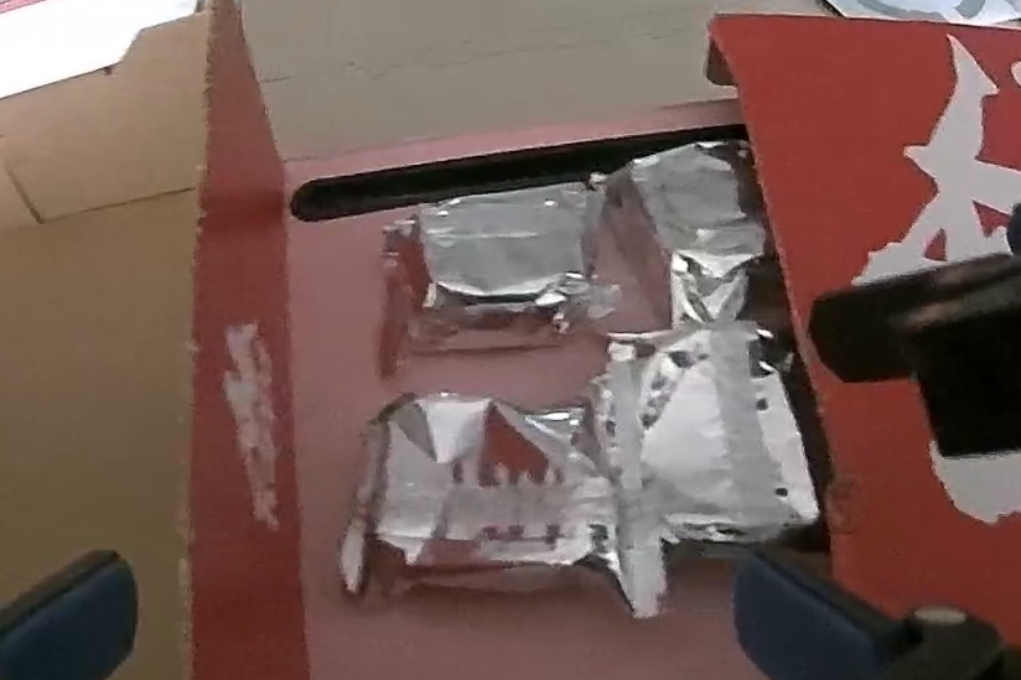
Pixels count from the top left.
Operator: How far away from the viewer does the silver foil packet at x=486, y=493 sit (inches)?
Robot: 10.6
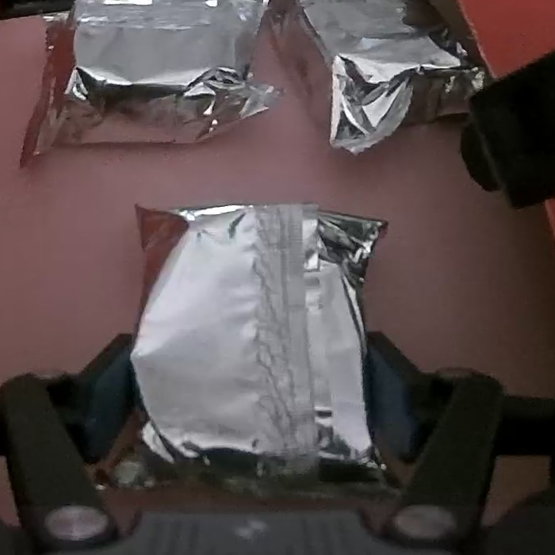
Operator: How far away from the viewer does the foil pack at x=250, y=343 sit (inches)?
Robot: 5.4
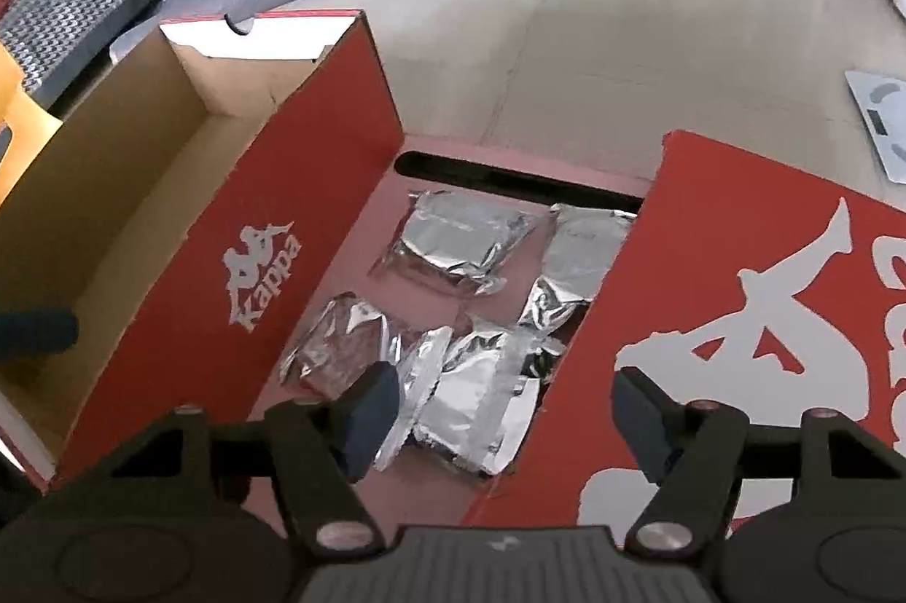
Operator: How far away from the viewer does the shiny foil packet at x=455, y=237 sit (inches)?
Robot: 12.4
